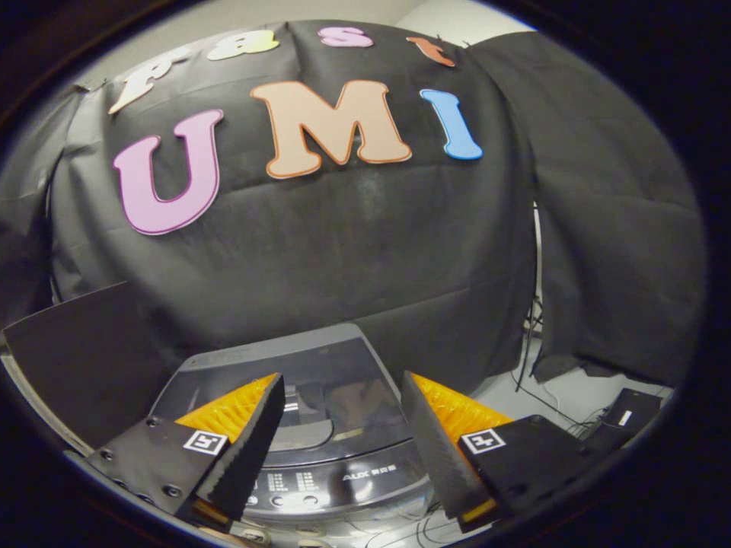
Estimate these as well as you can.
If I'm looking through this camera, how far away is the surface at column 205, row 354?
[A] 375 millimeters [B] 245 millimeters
A
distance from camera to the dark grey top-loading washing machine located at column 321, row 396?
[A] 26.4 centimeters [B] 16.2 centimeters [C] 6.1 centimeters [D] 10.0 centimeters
A
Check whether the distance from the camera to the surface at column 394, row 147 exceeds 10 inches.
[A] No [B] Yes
B
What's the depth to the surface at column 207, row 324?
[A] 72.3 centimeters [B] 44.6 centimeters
B
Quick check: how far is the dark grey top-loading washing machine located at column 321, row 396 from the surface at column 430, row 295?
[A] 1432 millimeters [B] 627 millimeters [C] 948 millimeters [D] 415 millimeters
D
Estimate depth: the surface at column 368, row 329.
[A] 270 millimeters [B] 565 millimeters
B
